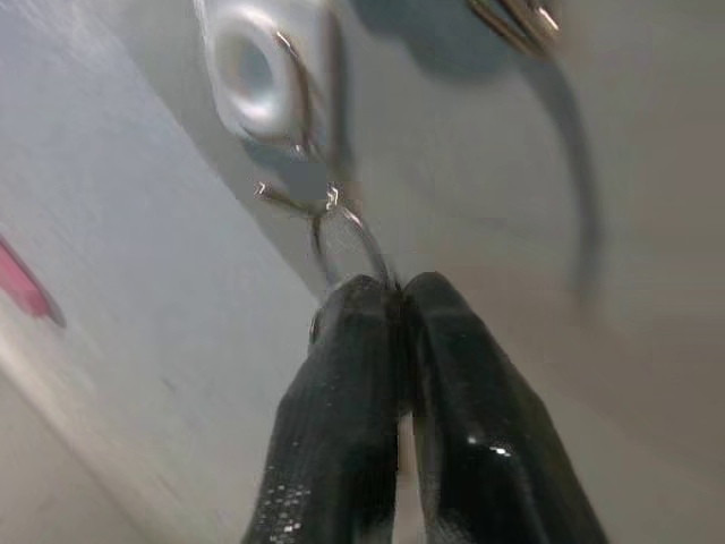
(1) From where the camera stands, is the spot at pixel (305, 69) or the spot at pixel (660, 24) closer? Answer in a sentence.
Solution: Of the spot at pixel (305, 69) and the spot at pixel (660, 24), the camera is closer to the spot at pixel (660, 24).
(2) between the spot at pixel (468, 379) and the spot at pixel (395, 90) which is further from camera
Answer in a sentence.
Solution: Of the spot at pixel (468, 379) and the spot at pixel (395, 90), the one farther from the camera is the spot at pixel (395, 90).
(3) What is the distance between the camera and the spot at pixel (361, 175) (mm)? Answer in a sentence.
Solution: The distance from the camera to the spot at pixel (361, 175) is 119 mm.
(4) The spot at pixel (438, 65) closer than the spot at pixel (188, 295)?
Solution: Yes
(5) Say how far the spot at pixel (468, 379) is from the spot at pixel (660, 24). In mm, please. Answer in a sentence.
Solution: From the spot at pixel (468, 379) to the spot at pixel (660, 24) it is 59 mm.
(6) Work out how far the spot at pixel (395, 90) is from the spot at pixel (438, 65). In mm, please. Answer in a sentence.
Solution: The spot at pixel (438, 65) lies at a distance from the spot at pixel (395, 90) of about 13 mm.
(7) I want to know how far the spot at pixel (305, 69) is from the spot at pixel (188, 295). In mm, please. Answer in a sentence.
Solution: The spot at pixel (305, 69) and the spot at pixel (188, 295) sit about 172 mm from each other.
